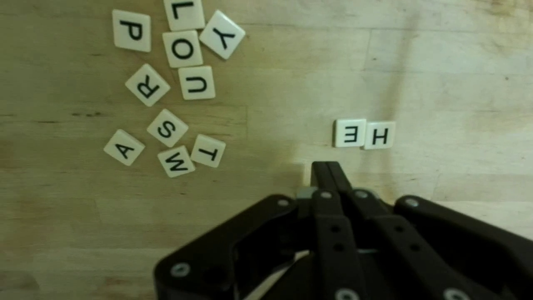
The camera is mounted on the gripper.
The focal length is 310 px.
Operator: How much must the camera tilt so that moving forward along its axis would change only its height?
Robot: Roughly 27 degrees.
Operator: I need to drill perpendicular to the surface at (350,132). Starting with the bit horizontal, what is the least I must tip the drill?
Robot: Roughly 83 degrees.
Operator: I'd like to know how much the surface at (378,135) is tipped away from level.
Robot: Roughly 6 degrees.
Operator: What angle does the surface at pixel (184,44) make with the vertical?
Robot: Roughly 90 degrees.
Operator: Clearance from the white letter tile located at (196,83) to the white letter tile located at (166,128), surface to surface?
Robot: Roughly 0.5 in.
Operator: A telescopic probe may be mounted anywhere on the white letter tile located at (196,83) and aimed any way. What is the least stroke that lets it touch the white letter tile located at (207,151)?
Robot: Roughly 1.0 in.
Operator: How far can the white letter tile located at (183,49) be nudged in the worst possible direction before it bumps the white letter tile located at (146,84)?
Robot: Roughly 0.4 in.
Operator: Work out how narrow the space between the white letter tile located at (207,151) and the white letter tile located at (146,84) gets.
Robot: Roughly 1.3 in.
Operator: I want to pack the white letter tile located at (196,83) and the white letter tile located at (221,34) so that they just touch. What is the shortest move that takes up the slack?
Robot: Roughly 0.3 in.
